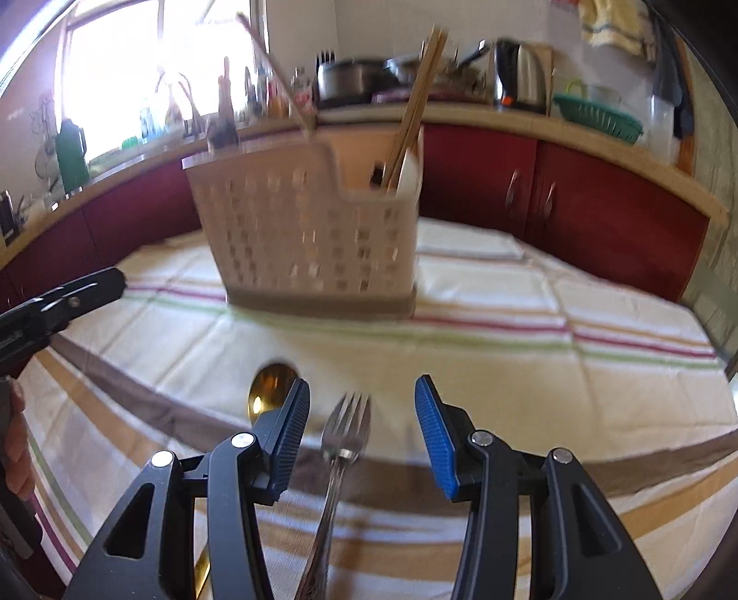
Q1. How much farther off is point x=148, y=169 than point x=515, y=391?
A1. It's 34 centimeters deeper.

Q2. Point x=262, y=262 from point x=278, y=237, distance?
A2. Approximately 3 centimeters.

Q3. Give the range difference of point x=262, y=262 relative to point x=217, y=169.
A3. It's 5 centimeters deeper.

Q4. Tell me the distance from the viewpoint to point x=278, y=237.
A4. Approximately 20 centimeters.

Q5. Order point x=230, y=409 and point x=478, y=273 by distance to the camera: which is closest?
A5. Point x=230, y=409 is the nearer one.

